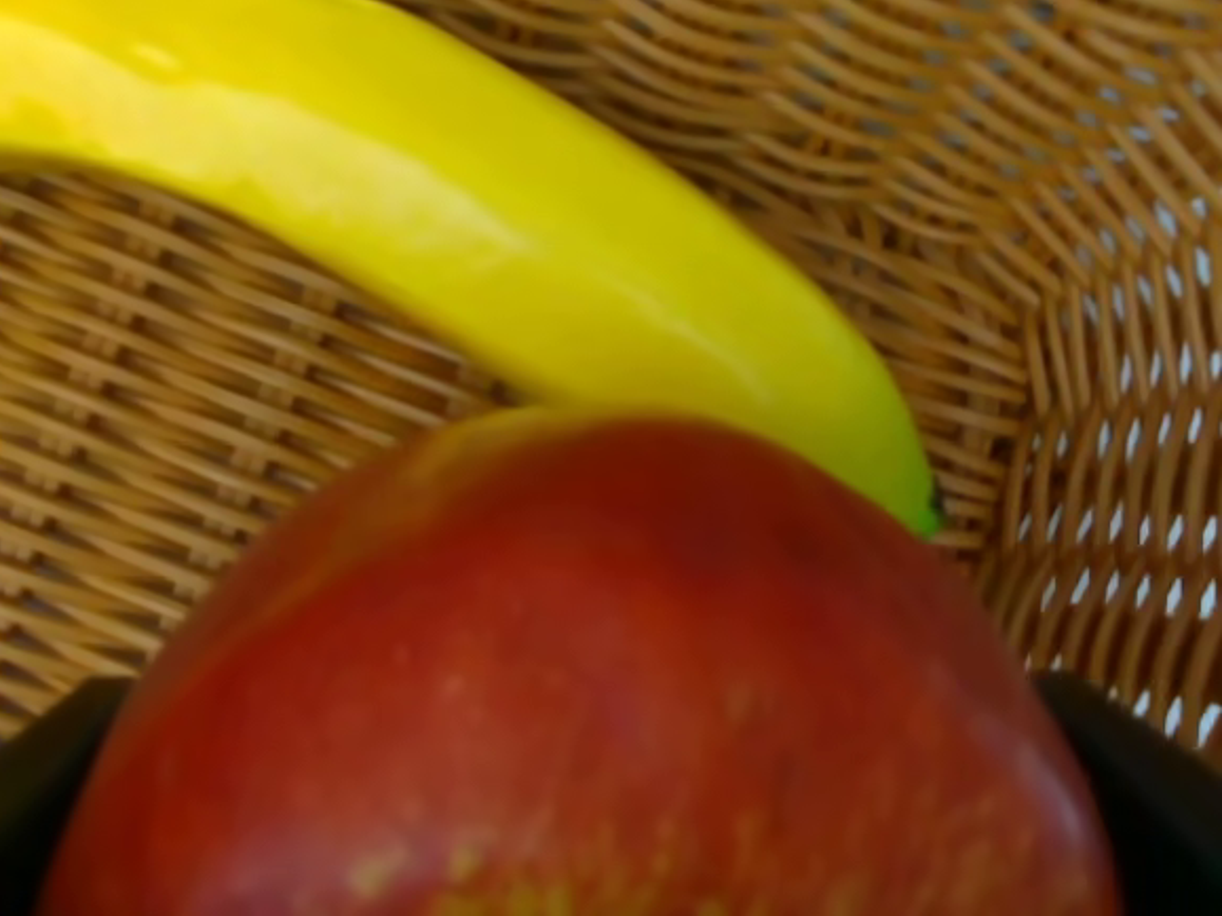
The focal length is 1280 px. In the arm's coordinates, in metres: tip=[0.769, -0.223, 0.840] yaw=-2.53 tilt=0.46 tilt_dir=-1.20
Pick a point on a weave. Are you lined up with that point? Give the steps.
Weave: at (81, 497)
Going straight down, the gripper lands at: (577, 733)
Error right in the image ≈ -0.059 m
Error up in the image ≈ 0.022 m
Image right, in the arm's axes = (cos(yaw), sin(yaw)) = (cos(-2.53), sin(-2.53)) = (-0.819, -0.574)
Image up, in the arm's axes = (-sin(yaw), cos(yaw)) = (0.574, -0.819)
Move = error right × image right + error up × image up = -0.059 × (-0.819, -0.574) + 0.022 × (0.574, -0.819) = (0.061, 0.016) m
Target = tip + move = (0.769, -0.223) + (0.061, 0.016) = (0.830, -0.207) m
Length of the move = √(0.061² + 0.016²) = 0.063 m
Lined up (within 0.02 m)? 0.063 ≥ 0.02, so no
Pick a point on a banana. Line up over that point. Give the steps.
Banana: at (399, 178)
Going straight down, the gripper lands at: (577, 733)
Error right in the image ≈ -0.016 m
Error up in the image ≈ 0.059 m
Image right, in the arm's axes = (cos(yaw), sin(yaw)) = (cos(-2.53), sin(-2.53)) = (-0.819, -0.574)
Image up, in the arm's axes = (-sin(yaw), cos(yaw)) = (0.574, -0.819)
Move = error right × image right + error up × image up = -0.016 × (-0.819, -0.574) + 0.059 × (0.574, -0.819) = (0.047, -0.039) m
Target = tip + move = (0.769, -0.223) + (0.047, -0.039) = (0.816, -0.262) m
Length of the move = √(0.047² + (-0.039)²) = 0.061 m
Lined up before moving (within 0.02 m)? 0.061 ≥ 0.02, so no
